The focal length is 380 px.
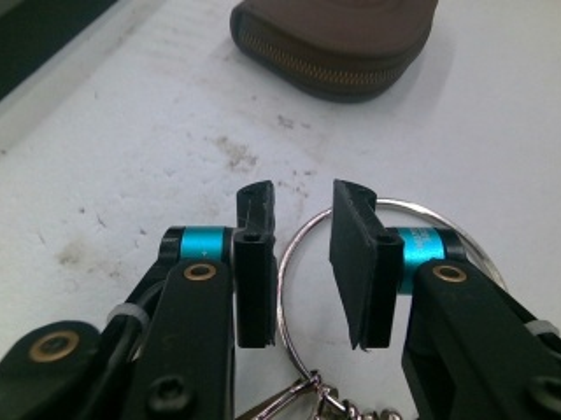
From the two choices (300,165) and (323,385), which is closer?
(323,385)

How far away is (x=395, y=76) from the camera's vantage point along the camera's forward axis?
0.614 ft

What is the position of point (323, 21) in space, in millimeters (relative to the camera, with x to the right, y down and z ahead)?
(20, -89, 179)

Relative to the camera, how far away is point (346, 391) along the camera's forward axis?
0.403ft

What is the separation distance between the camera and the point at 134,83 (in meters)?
0.181

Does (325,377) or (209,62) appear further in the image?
(209,62)

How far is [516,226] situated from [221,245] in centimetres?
14.1

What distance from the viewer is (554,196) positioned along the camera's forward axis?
17.7 centimetres

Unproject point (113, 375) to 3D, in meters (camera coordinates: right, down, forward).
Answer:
(-0.025, 0.025, 0.055)

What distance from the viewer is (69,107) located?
0.168 metres

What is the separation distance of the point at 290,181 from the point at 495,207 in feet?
0.300

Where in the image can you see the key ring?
(283, 294)

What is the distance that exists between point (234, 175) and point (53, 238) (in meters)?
0.072

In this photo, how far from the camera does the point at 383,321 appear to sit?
0.268 feet

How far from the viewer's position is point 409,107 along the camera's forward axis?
196mm

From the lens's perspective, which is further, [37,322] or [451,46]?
[451,46]

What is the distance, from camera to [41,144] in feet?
0.513

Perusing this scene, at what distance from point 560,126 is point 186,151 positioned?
0.193 m
